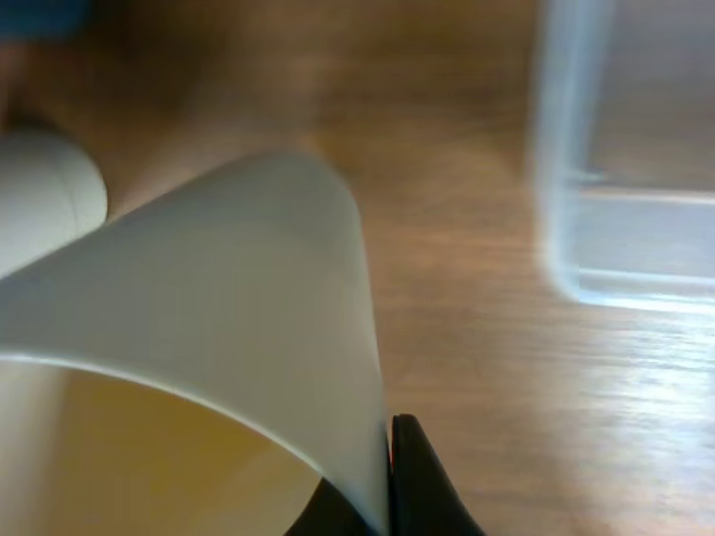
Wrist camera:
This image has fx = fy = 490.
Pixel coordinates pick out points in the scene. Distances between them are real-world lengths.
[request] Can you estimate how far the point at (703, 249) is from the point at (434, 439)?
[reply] about 0.199 m
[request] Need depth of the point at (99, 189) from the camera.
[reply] about 0.274 m
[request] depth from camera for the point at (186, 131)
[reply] about 0.257 m
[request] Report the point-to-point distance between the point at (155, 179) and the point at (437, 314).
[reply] about 0.174 m
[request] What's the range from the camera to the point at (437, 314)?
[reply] about 0.282 m
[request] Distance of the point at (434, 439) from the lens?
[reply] about 0.322 m
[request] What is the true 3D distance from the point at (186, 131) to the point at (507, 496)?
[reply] about 0.314 m
